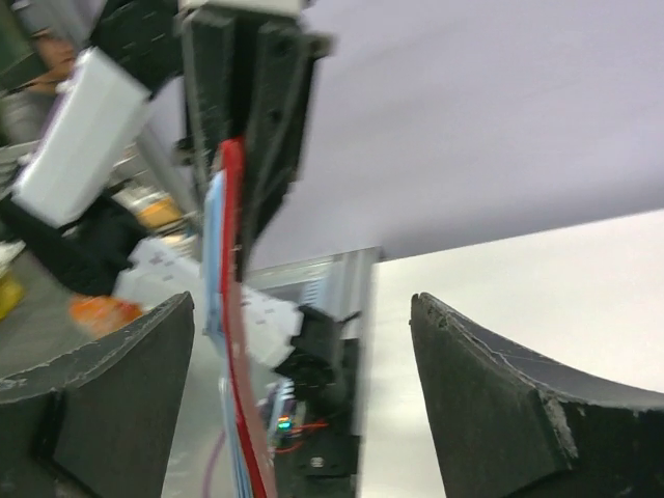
Can you tell how much farther the camera is from the spot at (535, 90) than from the spot at (500, 349)? (in millimeters) Use a full sentence. The spot at (535, 90) sits deeper in the scene than the spot at (500, 349), by 516 mm.
Tell me how far it is between the spot at (500, 349) and the spot at (54, 316). (in millimeters) Use a full sentence. distance from the spot at (500, 349) to the spot at (54, 316) is roughly 3168 mm
Which of the spot at (454, 59) or the spot at (162, 232) is the shorter distance from the camera? Use a full sentence. Between the spot at (454, 59) and the spot at (162, 232), the one closer to the camera is the spot at (454, 59).
